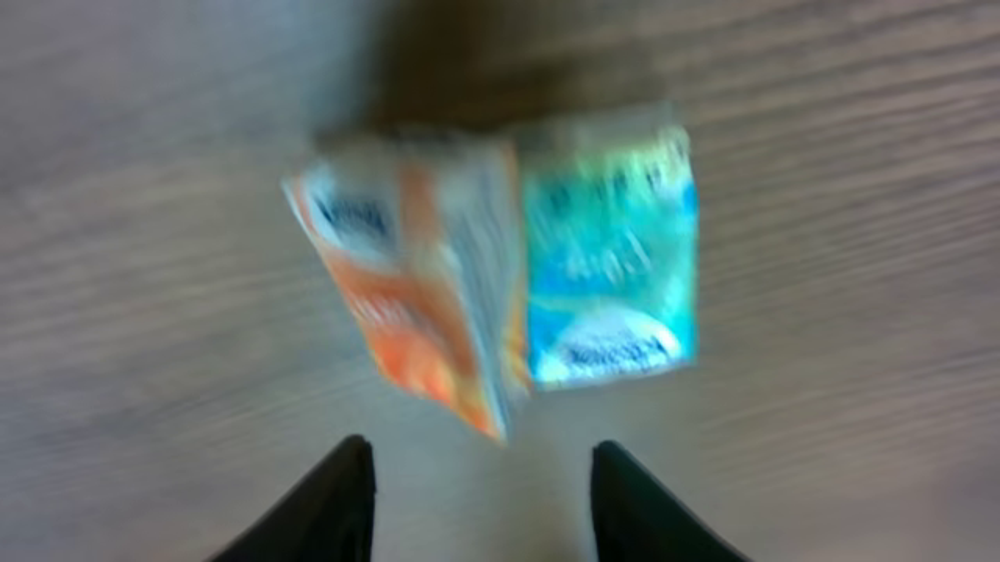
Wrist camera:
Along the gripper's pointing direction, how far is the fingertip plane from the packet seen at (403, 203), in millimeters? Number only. 26
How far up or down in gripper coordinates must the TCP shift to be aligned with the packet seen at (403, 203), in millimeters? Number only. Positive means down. -43
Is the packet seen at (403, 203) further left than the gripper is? yep
